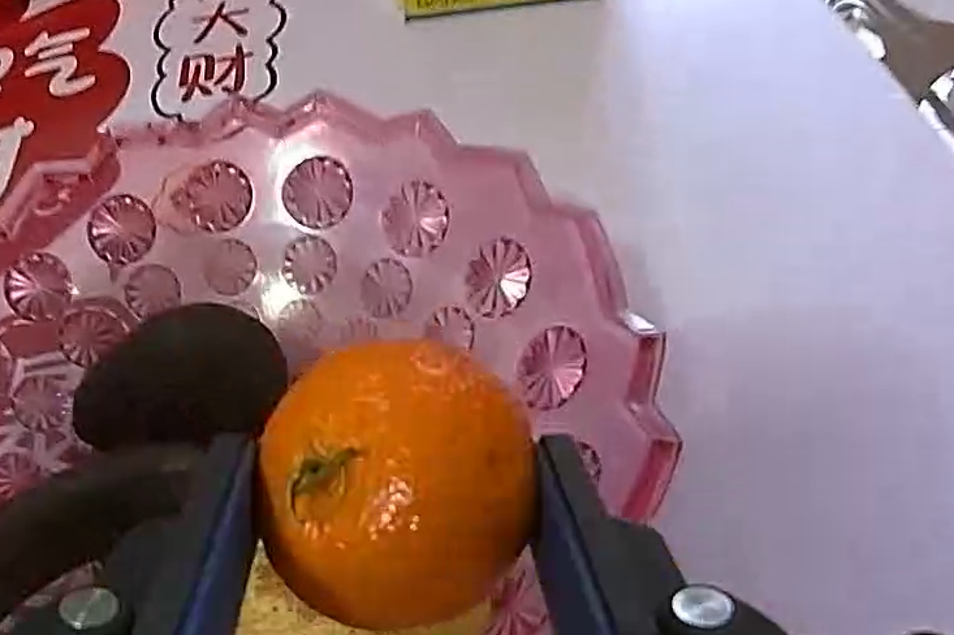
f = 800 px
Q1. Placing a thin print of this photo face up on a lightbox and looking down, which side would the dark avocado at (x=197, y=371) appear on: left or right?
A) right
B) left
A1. B) left

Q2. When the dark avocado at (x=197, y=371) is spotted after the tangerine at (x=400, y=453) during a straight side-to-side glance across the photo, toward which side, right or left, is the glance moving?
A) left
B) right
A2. A) left

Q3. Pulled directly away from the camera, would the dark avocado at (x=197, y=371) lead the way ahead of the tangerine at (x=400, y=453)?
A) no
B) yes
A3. B) yes

